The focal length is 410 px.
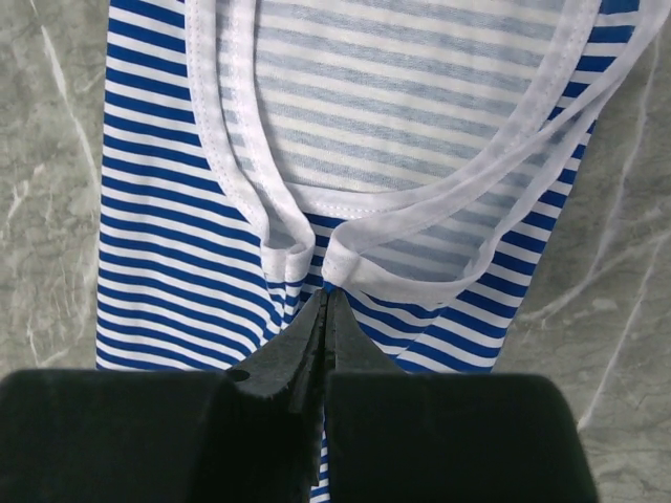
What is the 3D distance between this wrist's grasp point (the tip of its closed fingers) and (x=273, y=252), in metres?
0.04

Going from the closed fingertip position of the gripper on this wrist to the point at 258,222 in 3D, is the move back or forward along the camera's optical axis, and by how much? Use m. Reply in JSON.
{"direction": "forward", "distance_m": 0.026}

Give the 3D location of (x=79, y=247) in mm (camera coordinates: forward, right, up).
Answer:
(220, -143, 1)

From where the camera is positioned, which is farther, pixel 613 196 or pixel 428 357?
pixel 428 357

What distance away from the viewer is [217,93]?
0.17m

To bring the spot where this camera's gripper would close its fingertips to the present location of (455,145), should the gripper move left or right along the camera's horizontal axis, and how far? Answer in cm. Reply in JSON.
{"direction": "right", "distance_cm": 4.8}

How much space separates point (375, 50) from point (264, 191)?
0.07 m

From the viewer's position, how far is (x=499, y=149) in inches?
6.12

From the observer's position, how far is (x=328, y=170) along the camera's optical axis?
0.559ft

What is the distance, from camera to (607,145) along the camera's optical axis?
155 mm

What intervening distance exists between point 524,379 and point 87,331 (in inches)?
10.22

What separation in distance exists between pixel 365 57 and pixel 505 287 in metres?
0.11

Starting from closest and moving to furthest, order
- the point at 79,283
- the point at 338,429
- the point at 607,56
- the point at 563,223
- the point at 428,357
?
1. the point at 338,429
2. the point at 607,56
3. the point at 563,223
4. the point at 428,357
5. the point at 79,283

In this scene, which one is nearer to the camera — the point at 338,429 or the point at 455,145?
the point at 338,429

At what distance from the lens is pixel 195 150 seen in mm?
178

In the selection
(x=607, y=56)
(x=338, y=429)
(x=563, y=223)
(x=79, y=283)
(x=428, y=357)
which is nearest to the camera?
(x=338, y=429)

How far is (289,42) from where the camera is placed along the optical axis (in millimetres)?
160

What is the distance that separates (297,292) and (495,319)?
0.09 metres

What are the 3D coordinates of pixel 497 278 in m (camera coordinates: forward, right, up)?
(0.170, 0.063, -0.012)

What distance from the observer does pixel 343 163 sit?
0.17 m

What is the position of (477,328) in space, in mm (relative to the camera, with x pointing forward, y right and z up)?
(178, 58, -34)

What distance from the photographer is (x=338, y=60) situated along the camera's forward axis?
0.520 feet

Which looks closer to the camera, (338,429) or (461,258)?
(338,429)

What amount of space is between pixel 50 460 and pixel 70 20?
8.89 inches

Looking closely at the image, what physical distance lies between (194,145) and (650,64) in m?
0.18

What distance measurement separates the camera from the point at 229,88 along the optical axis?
168mm

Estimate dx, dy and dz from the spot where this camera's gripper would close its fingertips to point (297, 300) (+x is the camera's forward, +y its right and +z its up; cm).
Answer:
(3.4, -1.6, -0.4)
